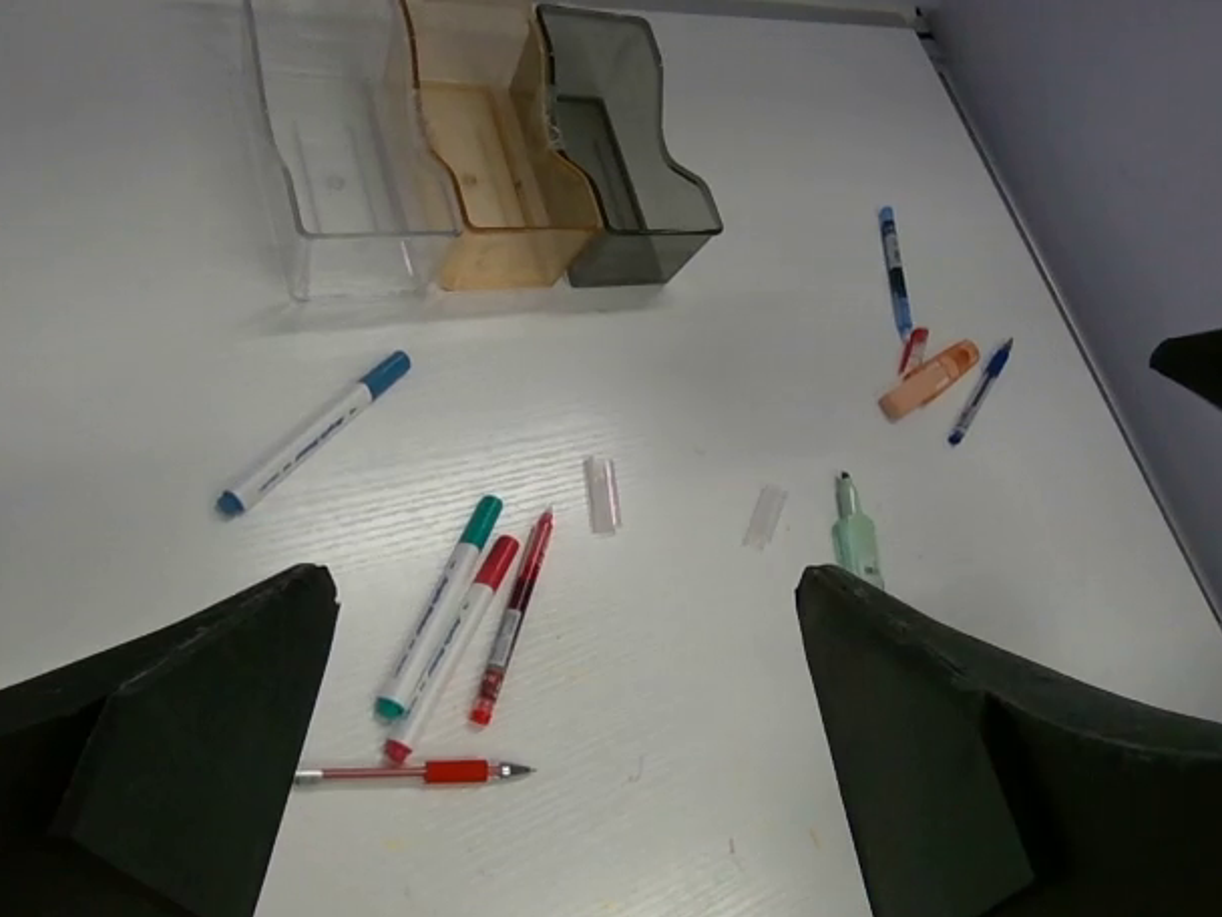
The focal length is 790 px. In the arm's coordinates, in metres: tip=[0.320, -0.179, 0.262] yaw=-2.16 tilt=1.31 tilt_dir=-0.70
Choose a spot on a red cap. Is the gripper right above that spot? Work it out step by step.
Red cap: pixel (505, 547)
Going straight down, the gripper lands at: (373, 723)
Error right in the image ≈ 0.058 m
Error up in the image ≈ 0.090 m
Image right, in the arm's axes = (cos(yaw), sin(yaw)) = (cos(-2.16), sin(-2.16)) = (-0.556, -0.831)
Image up, in the arm's axes = (-sin(yaw), cos(yaw)) = (0.831, -0.556)
Move = error right * image right + error up * image up = 0.058 * (-0.556, -0.831) + 0.090 * (0.831, -0.556) = (0.043, -0.098) m
Target = tip + move = (0.320, -0.179) + (0.043, -0.098) = (0.363, -0.277) m
Distance to move = sqrt(0.043^2 + (-0.098)^2) = 0.107 m
Lined up (within 0.02 m)? 0.107 >= 0.02, so no
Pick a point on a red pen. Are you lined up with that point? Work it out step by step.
Red pen: pixel (511, 624)
Going straight down, the gripper lands at: (373, 723)
Error right in the image ≈ 0.063 m
Error up in the image ≈ 0.050 m
Image right, in the arm's axes = (cos(yaw), sin(yaw)) = (cos(-2.16), sin(-2.16)) = (-0.556, -0.831)
Image up, in the arm's axes = (-sin(yaw), cos(yaw)) = (0.831, -0.556)
Move = error right * image right + error up * image up = 0.063 * (-0.556, -0.831) + 0.050 * (0.831, -0.556) = (0.007, -0.080) m
Target = tip + move = (0.320, -0.179) + (0.007, -0.080) = (0.327, -0.259) m
Distance to move = sqrt(0.007^2 + (-0.080)^2) = 0.080 m
Lined up (within 0.02 m)? 0.080 >= 0.02, so no
